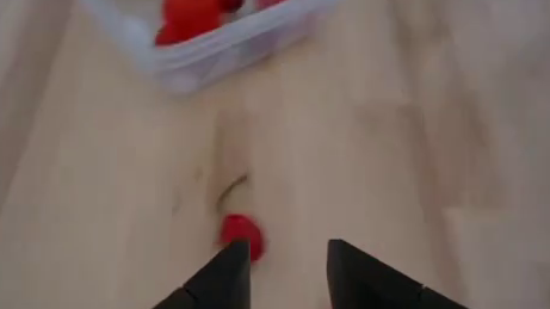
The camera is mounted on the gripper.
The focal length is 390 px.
<question>What's the distance to the red berry @ <241, 229> from the camera position? In centimetres, please. Reply in plain English.</question>
<answer>It's about 19.3 cm away.</answer>
<question>Operator question: is the red berry @ <241, 229> on the right of the gripper?</question>
<answer>No</answer>
